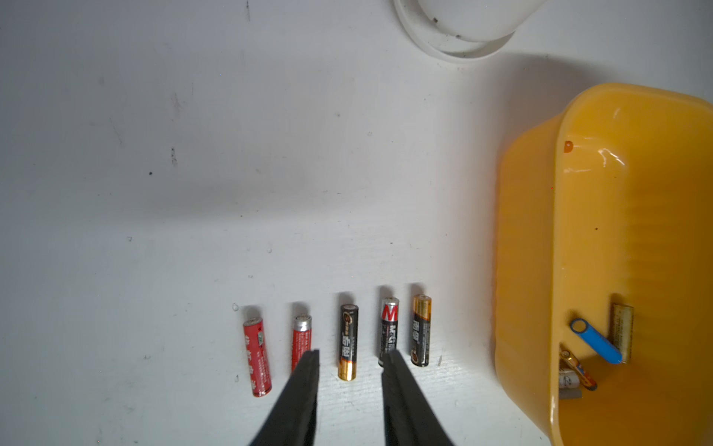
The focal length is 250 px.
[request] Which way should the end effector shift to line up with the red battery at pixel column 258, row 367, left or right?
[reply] Left
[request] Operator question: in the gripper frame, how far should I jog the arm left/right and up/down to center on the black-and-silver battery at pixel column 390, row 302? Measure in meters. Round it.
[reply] Right by 0.03 meters, down by 0.05 meters
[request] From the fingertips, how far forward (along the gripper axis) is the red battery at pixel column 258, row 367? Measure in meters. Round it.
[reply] 0.05 meters
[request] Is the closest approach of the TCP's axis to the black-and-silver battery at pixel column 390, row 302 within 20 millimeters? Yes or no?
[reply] No
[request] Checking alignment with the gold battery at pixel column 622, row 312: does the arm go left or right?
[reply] Right
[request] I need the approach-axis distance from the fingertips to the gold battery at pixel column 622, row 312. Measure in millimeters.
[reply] 105 millimeters
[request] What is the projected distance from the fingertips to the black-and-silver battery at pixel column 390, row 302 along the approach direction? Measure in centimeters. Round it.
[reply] 8 centimeters
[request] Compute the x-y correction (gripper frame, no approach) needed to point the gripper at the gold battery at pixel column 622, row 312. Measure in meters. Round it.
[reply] Right by 0.25 meters, down by 0.09 meters
